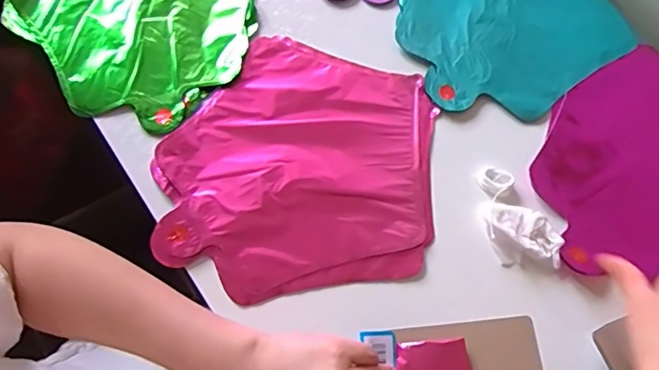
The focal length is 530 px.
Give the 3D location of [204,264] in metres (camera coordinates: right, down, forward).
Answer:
(-0.107, 0.069, 0.457)

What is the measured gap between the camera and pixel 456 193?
1.584 ft

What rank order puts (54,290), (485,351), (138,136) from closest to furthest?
(54,290) → (485,351) → (138,136)

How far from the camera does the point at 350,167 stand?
484 millimetres

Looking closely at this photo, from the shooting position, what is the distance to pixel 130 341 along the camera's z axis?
0.387m

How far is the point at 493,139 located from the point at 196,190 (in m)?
0.278

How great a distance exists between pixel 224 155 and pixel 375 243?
15.8 cm

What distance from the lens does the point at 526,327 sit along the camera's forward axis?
0.449 metres

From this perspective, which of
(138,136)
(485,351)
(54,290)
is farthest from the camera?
(138,136)

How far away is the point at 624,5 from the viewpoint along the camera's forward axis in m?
0.587

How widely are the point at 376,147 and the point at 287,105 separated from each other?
94 millimetres

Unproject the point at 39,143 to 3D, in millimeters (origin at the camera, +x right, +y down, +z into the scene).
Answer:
(-581, -84, 1069)

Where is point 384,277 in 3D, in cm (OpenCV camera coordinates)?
(4.7, 7.9, 45.7)

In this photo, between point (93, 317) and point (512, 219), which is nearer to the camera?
point (93, 317)

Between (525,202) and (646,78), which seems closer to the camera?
(525,202)

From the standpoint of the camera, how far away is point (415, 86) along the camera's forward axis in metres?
0.516

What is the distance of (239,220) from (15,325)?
18.4 centimetres

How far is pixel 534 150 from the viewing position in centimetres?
50.0

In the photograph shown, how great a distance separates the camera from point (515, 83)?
52.3 cm

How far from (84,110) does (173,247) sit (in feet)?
0.547

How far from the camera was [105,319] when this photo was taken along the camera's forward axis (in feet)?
1.268

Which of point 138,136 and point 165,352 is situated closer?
point 165,352

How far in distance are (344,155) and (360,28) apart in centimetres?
14.3
